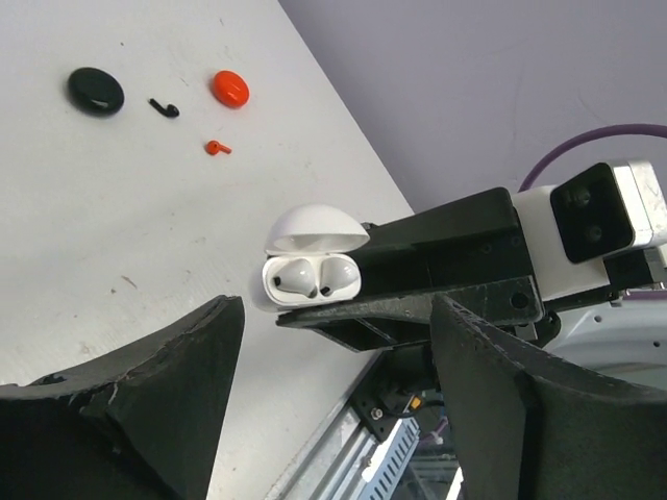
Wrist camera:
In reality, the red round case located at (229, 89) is 5 centimeters wide.
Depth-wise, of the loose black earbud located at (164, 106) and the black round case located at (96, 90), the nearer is the black round case.
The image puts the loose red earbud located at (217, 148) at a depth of 48 centimeters.
